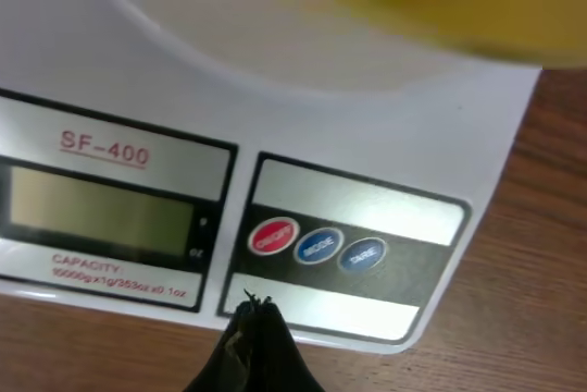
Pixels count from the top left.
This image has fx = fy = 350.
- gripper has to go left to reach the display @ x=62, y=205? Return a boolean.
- True
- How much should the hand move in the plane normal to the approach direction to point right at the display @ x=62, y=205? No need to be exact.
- Left 6 cm, up 3 cm.
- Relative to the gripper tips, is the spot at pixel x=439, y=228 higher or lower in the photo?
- Higher.
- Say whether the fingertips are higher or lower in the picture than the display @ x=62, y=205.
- Lower.
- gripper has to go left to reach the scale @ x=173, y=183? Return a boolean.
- True
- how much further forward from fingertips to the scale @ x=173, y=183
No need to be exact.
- 2 cm.
